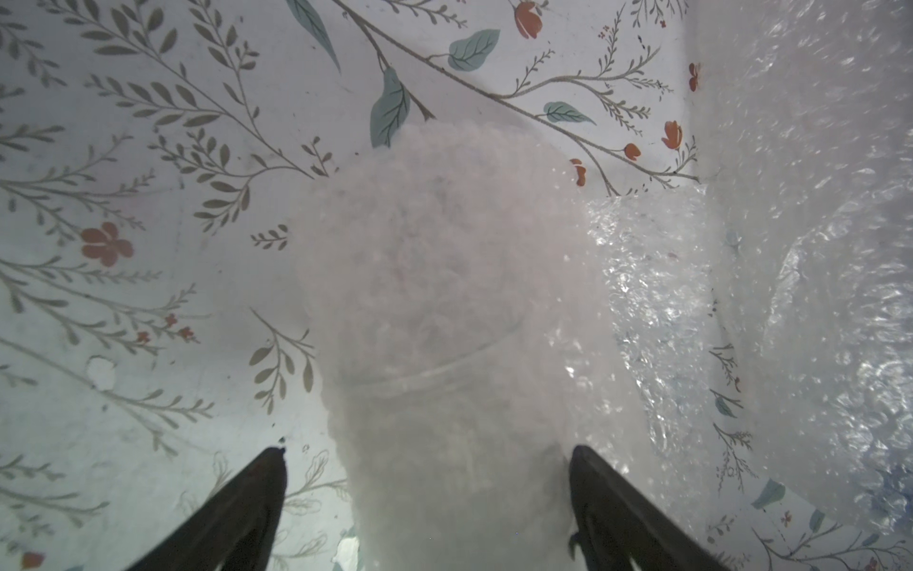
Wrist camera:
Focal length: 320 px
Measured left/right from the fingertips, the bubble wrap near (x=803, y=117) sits 0.163 m to the right.
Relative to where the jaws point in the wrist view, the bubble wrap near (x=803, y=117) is 0.086 m up.
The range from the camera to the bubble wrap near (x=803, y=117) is 0.140 m.
